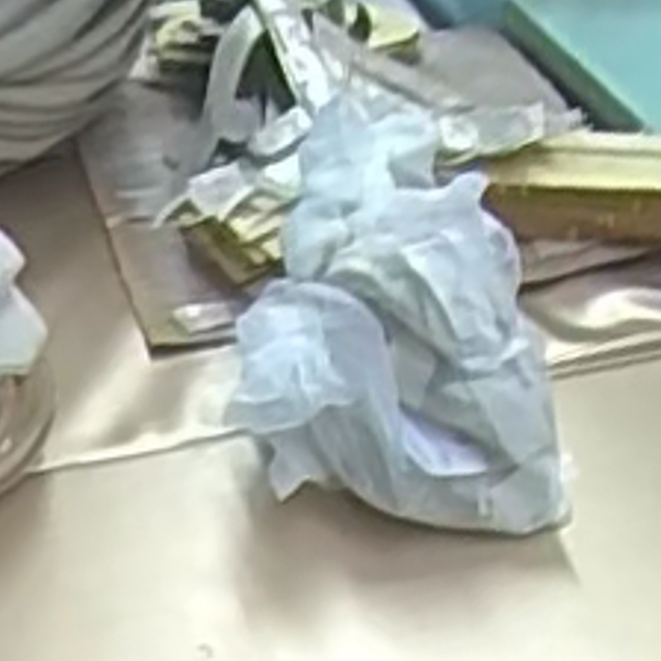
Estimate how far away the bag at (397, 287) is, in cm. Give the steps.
Endpoints: (397, 107), (397, 519)
Real span ≈ 15.9 cm
Apparent span = 519 - 107 = 412 px
Focal length ≈ 1650 px
Distance = focal length × real span / apparent span = 1650 × 15.9 / 412 = 63.7 cm
